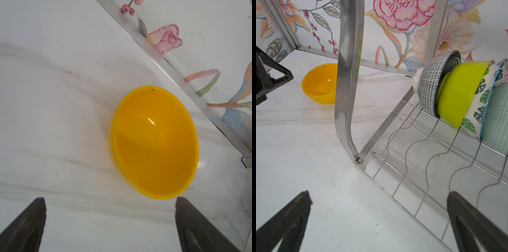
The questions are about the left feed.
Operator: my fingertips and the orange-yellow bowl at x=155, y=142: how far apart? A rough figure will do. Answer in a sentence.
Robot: That's about 0.14 m.
